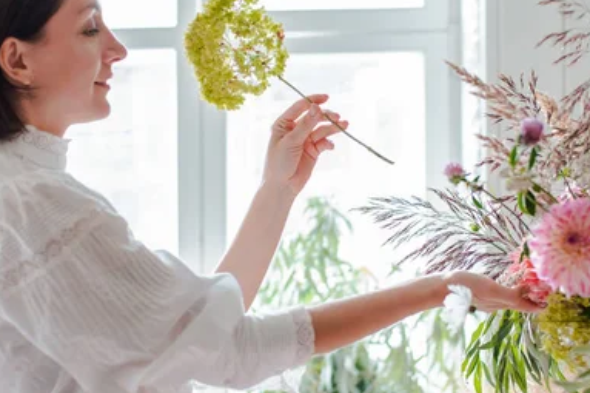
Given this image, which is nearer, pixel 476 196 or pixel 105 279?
pixel 105 279

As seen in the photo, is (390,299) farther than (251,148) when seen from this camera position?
No

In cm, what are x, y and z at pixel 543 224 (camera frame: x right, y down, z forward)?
(25, 3, 105)

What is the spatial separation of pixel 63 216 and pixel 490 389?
3.68 ft

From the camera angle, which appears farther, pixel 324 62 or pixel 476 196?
pixel 324 62

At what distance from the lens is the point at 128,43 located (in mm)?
2627

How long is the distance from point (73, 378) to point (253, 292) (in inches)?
19.3

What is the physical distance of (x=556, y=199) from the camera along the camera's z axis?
1183mm

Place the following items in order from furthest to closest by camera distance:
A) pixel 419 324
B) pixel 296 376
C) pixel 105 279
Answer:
pixel 419 324 > pixel 296 376 > pixel 105 279

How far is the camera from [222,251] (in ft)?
8.42

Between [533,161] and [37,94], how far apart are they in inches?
25.4

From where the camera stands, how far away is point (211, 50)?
4.51 feet

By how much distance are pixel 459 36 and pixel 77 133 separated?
101 centimetres

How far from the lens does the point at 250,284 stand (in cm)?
166

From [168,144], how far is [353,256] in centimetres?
56

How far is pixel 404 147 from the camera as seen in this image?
2.57m

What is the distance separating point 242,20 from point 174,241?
1.36m

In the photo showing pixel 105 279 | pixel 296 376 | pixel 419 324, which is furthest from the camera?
pixel 419 324

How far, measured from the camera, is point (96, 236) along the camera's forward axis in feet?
3.82

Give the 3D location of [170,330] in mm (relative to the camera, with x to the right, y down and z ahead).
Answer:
(-139, 150, 1153)

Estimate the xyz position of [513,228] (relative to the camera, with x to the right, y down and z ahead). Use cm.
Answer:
(27, 4, 127)

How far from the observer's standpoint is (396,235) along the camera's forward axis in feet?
4.32

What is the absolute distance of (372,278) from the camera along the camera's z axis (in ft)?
8.05
